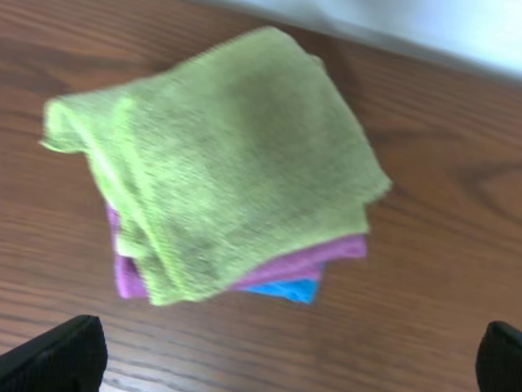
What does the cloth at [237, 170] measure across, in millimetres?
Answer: approximately 147 millimetres
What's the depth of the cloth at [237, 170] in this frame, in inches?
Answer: approximately 9.1 inches
